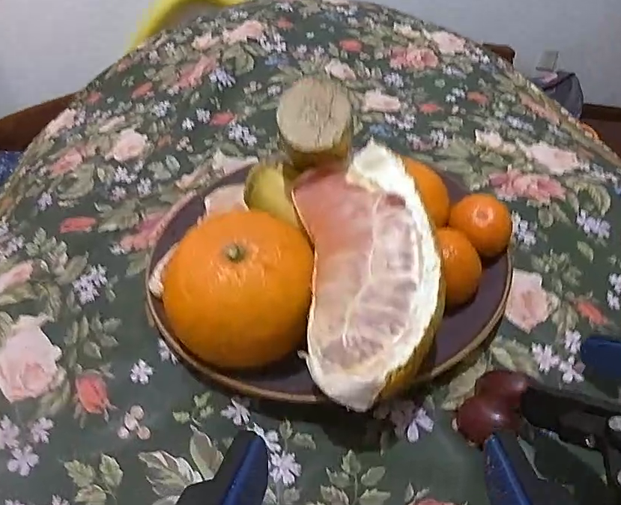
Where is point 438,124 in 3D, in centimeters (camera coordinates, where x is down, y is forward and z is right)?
(-12.0, 40.0, 11.3)

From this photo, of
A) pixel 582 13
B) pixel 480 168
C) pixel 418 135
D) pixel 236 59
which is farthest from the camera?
pixel 582 13

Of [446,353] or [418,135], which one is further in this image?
[418,135]

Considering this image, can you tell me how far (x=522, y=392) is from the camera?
169 millimetres

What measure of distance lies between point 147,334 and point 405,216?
13.6cm

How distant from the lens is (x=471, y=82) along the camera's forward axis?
0.476 metres

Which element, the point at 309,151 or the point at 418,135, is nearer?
the point at 309,151

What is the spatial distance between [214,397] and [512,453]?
13.7 cm

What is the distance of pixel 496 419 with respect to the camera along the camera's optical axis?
16.2 cm

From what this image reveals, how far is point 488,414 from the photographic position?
0.164 meters

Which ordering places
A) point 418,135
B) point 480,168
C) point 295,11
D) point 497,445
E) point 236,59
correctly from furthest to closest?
1. point 295,11
2. point 236,59
3. point 418,135
4. point 480,168
5. point 497,445

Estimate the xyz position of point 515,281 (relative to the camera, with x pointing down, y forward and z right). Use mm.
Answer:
(14, 232, 110)

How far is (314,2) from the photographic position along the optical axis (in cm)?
58.6

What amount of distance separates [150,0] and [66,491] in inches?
55.57

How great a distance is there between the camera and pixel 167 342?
0.209 meters

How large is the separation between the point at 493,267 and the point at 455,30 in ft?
4.900

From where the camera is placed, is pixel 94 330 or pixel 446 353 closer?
pixel 446 353

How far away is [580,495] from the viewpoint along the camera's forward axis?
5.64 inches

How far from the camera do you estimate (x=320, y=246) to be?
0.186 metres

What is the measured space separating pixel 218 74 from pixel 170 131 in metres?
0.086

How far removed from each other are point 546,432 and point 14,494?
0.237 metres

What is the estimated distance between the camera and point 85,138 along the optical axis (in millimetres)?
459

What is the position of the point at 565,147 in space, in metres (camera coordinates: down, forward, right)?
(-0.107, 0.381, 0.235)
